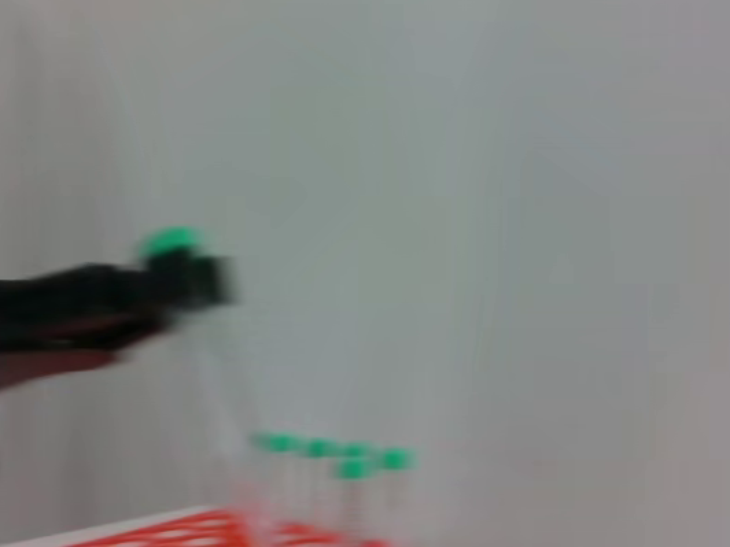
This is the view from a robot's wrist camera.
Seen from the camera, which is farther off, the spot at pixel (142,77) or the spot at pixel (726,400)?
the spot at pixel (142,77)
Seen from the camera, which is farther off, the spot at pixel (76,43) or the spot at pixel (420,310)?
the spot at pixel (76,43)
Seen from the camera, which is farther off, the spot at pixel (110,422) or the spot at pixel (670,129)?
the spot at pixel (110,422)
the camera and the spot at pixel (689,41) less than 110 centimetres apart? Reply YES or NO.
YES
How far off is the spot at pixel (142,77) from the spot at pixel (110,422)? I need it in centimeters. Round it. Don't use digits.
thirty-eight centimetres
